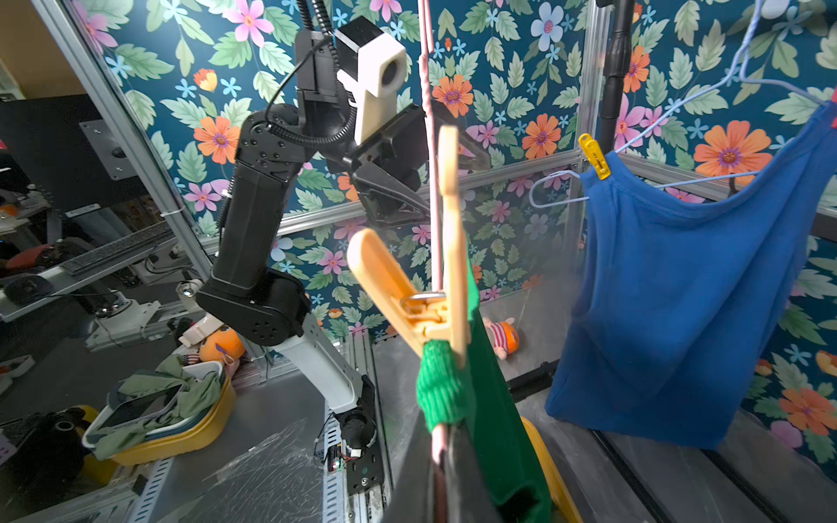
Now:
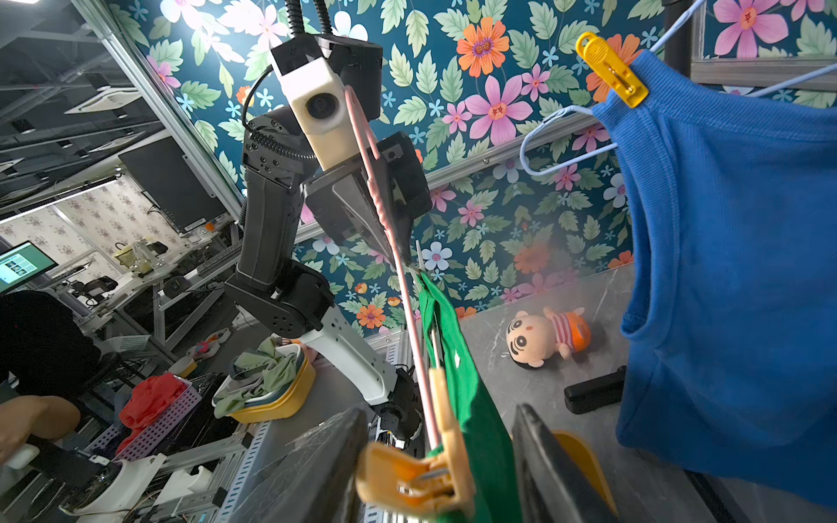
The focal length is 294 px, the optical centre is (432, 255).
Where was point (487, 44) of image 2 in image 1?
[456, 95]
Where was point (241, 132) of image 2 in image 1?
[191, 115]
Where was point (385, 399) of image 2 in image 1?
[353, 405]
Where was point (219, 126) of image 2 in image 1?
[161, 102]
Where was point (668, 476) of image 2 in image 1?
[578, 439]
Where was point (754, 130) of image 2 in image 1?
[663, 206]
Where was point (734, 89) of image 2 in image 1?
hidden
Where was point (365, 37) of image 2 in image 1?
hidden
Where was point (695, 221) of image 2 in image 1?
[629, 254]
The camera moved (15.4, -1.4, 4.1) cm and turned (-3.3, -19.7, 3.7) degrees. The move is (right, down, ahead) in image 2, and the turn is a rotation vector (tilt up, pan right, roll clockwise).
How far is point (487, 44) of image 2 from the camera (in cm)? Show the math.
Same point in image 1: (456, 95)
Lens distortion: small, but non-square pixels can throw off triangulation
Depth ≈ 57.6 cm
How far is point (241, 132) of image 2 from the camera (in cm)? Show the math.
Same point in image 1: (191, 115)
Lens distortion: small, but non-square pixels can throw off triangulation
Depth ≈ 65.1 cm
